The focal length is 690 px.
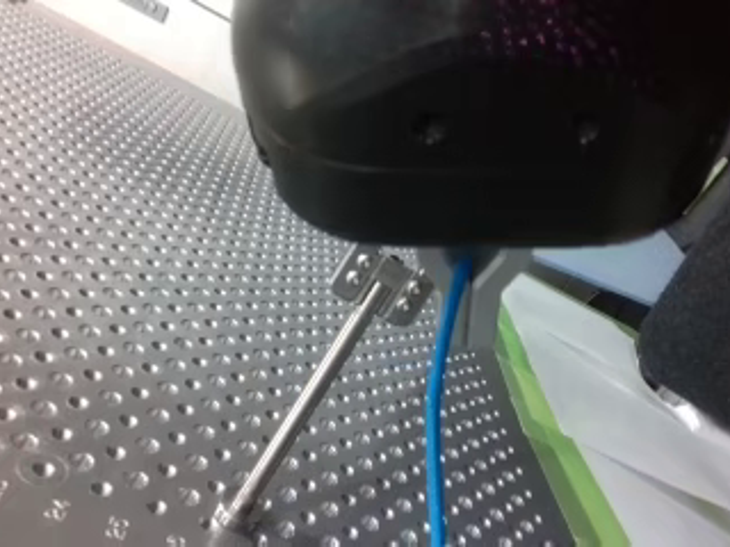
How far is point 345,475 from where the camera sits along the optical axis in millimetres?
323

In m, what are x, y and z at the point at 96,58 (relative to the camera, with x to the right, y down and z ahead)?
(-0.261, -0.211, 0.710)

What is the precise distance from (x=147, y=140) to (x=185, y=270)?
20.4 cm

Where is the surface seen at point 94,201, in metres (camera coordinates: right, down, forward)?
(-0.164, -0.043, 0.438)

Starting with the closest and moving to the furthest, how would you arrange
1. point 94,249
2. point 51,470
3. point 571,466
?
point 51,470
point 94,249
point 571,466

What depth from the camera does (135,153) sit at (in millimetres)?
542

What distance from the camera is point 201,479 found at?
0.904ft

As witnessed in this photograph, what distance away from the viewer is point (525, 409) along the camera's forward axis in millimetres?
500

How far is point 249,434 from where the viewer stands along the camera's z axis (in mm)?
315

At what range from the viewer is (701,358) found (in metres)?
0.81

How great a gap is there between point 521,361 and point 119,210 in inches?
13.39

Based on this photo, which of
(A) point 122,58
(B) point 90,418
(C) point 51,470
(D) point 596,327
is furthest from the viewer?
(D) point 596,327

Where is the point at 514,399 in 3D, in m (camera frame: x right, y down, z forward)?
(0.111, 0.094, 0.505)

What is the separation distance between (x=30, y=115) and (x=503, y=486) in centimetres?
40.2

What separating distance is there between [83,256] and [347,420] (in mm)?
163

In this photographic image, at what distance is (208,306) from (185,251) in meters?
0.06

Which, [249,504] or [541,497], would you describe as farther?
[541,497]

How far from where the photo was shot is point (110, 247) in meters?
0.40

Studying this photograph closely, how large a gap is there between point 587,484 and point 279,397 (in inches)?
8.80

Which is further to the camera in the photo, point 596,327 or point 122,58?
point 596,327

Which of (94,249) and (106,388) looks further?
(94,249)

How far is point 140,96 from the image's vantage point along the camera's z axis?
0.67m

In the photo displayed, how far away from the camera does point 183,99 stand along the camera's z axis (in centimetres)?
74.2
